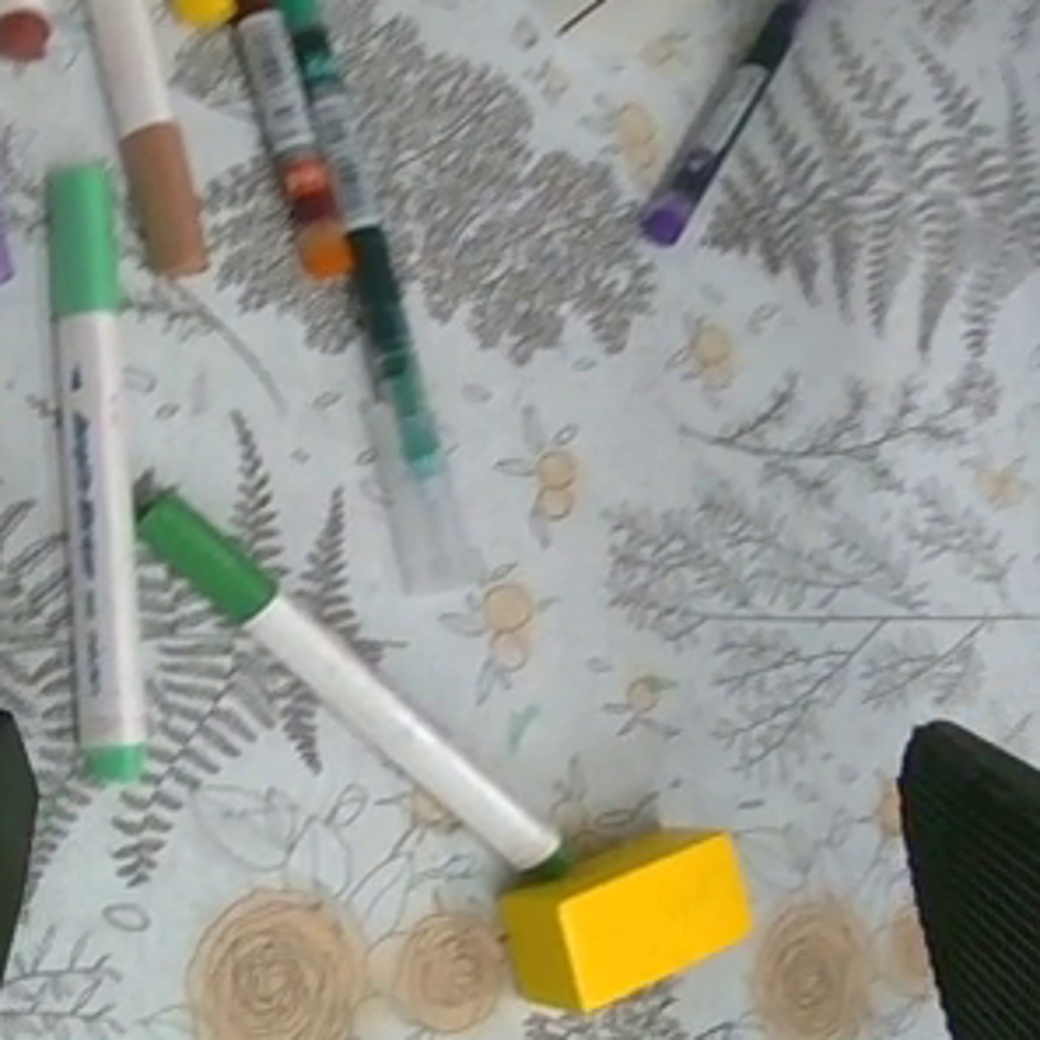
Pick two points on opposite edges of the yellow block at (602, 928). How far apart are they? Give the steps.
Physical size: about 5.5 cm
Edge pixels: (512, 967), (738, 871)
Size in pixels = sqrt((738 - 512)^2 + (967 - 871)^2) = 246 px
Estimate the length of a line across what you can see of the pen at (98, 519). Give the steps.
Physical size: about 12.3 cm
Edge pixels: (77, 165), (115, 783)
Size in pixels = sqrt((115 - 77)^2 + (783 - 165)^2) = 619 px
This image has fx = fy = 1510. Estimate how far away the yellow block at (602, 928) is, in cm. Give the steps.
Distance from the camera = focal length * physical size / size in pixels = 1510 * 5.5 / 246 = 33.8 cm
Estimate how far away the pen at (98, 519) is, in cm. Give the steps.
Distance from the camera = focal length * physical size / size in pixels = 1510 * 12.3 / 619 = 30.0 cm
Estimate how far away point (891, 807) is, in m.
0.405
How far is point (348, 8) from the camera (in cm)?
34.9
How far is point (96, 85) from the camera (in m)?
0.315
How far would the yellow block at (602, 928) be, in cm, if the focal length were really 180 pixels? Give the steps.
Distance from the camera = focal length * physical size / size in pixels = 180 * 5.5 / 246 = 4.0 cm
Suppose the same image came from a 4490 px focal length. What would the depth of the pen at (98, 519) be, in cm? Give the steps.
Distance from the camera = focal length * physical size / size in pixels = 4490 * 12.3 / 619 = 89.2 cm
